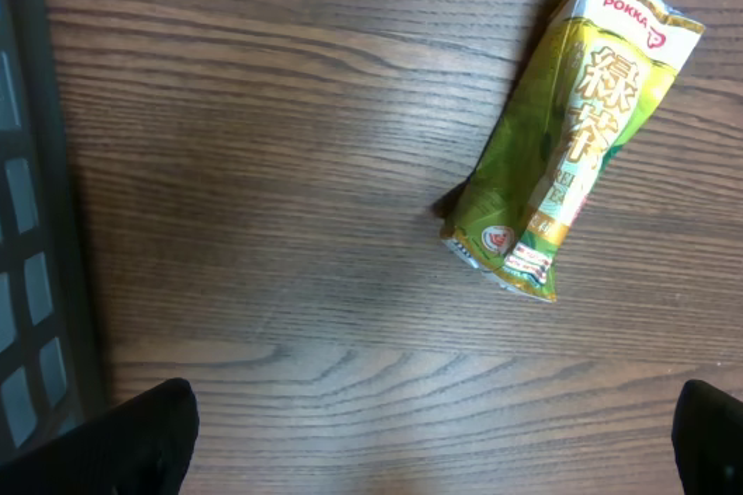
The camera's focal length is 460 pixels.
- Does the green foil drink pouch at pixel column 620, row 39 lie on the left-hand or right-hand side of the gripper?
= right
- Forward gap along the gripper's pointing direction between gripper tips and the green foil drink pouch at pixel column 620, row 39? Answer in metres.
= 0.119
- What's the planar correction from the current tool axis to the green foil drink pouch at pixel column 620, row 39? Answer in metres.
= right by 0.074 / up by 0.066
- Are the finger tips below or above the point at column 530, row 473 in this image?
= above
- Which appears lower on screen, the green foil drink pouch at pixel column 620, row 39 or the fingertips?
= the fingertips
